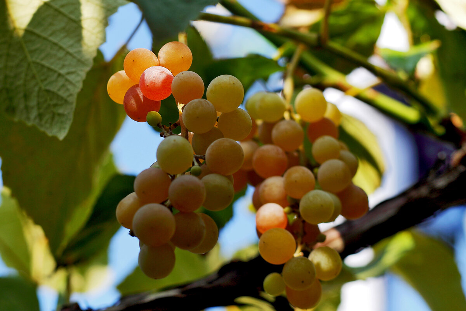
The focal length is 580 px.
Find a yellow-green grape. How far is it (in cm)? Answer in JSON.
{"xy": [153, 224], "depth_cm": 21.3}
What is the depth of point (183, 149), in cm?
22.2
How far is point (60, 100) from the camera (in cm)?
26.5
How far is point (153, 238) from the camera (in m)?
0.215
